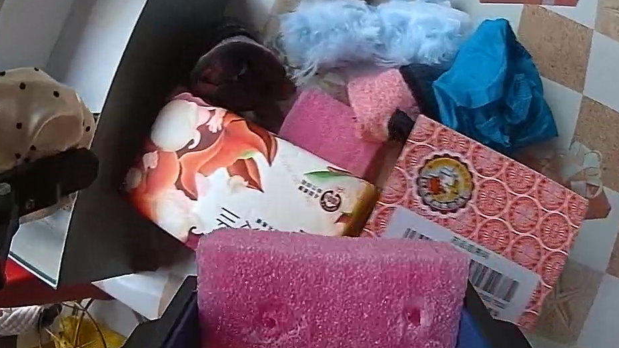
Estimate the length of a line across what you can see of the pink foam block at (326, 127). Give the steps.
Actual size ≈ 7.0 cm
Edges: (290, 109), (378, 154)
Size in pixels = sqrt((378 - 290)^2 + (154 - 109)^2) = 99 px
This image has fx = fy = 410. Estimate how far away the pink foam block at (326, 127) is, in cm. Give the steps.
Depth = focal length * actual size / size in pixels = 410 * 7.0 / 99 = 29.0 cm
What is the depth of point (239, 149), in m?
0.25
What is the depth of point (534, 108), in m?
0.24
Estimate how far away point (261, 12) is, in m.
0.33
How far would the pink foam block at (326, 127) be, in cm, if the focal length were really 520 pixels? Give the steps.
Depth = focal length * actual size / size in pixels = 520 * 7.0 / 99 = 36.8 cm
